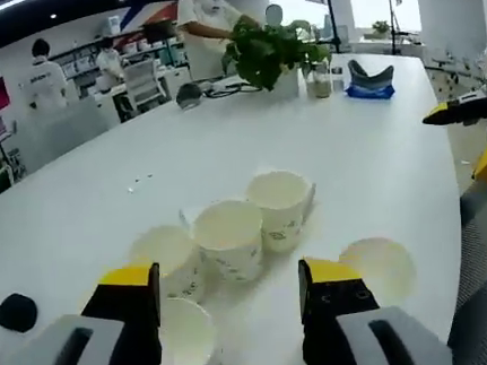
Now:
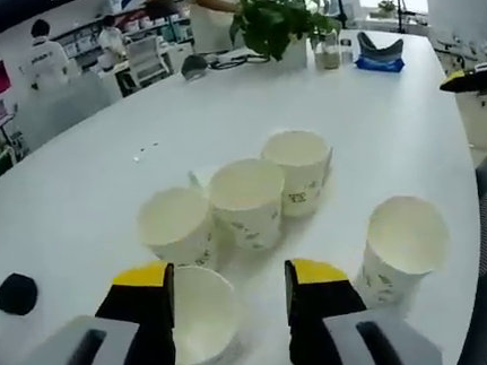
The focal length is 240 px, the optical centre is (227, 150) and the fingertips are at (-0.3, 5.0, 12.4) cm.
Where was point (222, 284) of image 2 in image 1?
[202, 314]
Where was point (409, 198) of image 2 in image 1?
[381, 239]
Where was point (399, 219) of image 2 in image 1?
[367, 260]
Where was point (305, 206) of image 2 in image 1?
[286, 242]
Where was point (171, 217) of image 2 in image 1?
[160, 253]
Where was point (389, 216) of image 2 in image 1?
[358, 257]
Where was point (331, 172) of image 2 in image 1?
[315, 207]
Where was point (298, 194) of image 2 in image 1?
[278, 233]
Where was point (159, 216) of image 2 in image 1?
[150, 251]
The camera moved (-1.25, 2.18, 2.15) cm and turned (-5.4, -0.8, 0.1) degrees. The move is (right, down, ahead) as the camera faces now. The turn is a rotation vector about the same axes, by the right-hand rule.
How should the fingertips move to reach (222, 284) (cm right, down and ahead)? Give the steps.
Same point in image 1: (202, 314)
Lens distortion: too large to triangulate
Estimated depth ~ 13.9 cm
Right of the camera ~ -0.3 cm
Down from the camera ~ 8.8 cm
Offset = (right, down, depth) - fingertips = (-0.3, 8.8, 13.9) - (-0.3, 5.0, 12.4) = (0.0, 3.8, 1.5) cm
Would the fingertips close on that exact spot? no
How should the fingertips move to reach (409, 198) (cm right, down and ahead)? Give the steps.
Same point in image 1: (381, 239)
Lens distortion: too large to triangulate
Estimated depth ~ 14.8 cm
Right of the camera ~ 14.6 cm
Down from the camera ~ 3.9 cm
Offset = (right, down, depth) - fingertips = (14.6, 3.9, 14.8) - (-0.3, 5.0, 12.4) = (14.9, -1.1, 2.4) cm
Would the fingertips close on that exact spot? no
